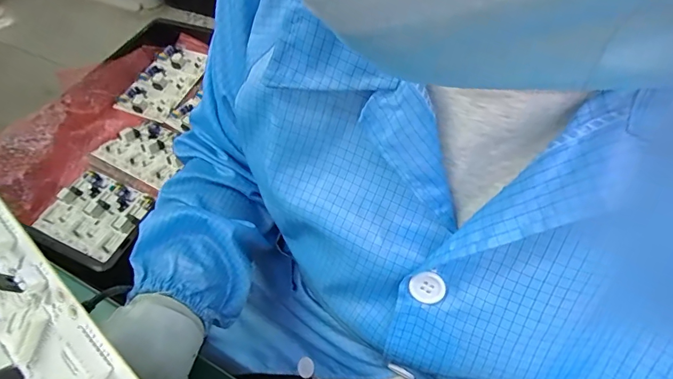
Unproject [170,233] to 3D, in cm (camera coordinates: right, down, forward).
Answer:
(-14.0, 3.7, 33.9)

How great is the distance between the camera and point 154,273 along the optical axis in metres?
0.319

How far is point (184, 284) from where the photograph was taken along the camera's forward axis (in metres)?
0.319

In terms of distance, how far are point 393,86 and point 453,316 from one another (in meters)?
0.130

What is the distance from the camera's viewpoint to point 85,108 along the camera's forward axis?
2.866 feet

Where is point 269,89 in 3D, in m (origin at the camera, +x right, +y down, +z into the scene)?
(-0.039, -0.057, 0.229)

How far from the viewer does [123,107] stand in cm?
92.4

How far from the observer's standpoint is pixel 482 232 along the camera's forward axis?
7.46 inches

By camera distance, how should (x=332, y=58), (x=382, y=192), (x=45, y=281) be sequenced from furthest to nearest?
1. (x=382, y=192)
2. (x=332, y=58)
3. (x=45, y=281)

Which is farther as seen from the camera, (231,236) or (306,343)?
(306,343)

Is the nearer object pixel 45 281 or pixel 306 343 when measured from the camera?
pixel 45 281

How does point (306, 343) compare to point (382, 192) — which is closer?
point (382, 192)

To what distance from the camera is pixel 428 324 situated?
0.757ft

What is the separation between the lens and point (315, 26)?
0.206 m

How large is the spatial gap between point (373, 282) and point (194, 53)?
0.931 m

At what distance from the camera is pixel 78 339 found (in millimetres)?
164

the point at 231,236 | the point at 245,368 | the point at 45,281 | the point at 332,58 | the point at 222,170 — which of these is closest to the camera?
the point at 45,281

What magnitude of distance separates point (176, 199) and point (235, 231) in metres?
0.078

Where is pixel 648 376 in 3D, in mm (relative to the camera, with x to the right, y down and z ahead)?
(151, 91, 194)

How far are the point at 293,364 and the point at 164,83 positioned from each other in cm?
77.5

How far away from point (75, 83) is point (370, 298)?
94.7 cm

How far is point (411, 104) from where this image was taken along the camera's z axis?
0.669 feet

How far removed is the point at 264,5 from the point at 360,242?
15.5 centimetres
